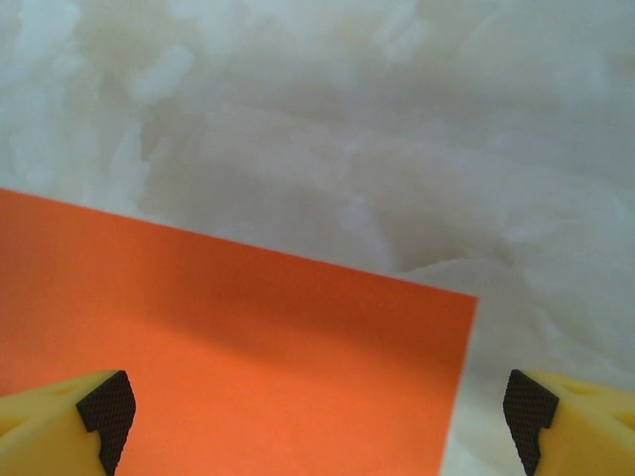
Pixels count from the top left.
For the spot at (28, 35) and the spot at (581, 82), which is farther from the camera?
spot at (28, 35)
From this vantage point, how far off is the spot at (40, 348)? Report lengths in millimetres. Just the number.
141
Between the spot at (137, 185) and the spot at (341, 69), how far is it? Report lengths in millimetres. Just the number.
80
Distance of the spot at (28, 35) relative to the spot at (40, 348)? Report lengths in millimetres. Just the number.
119
